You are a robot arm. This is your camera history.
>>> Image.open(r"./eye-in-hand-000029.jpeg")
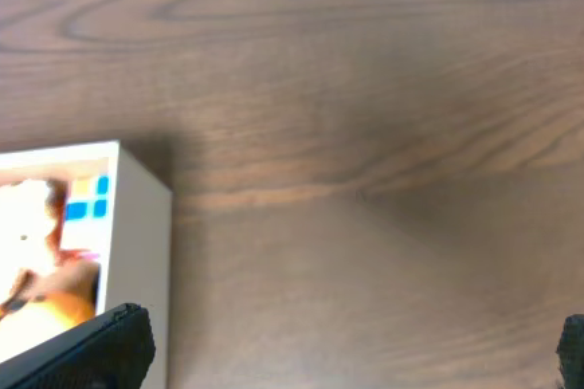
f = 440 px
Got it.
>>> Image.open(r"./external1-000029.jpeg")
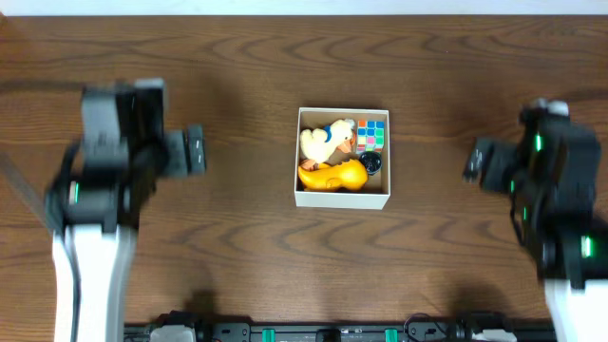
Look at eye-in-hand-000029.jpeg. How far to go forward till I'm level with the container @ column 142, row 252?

Something like 200 millimetres.

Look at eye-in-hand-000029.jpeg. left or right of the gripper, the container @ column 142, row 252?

The answer is left.

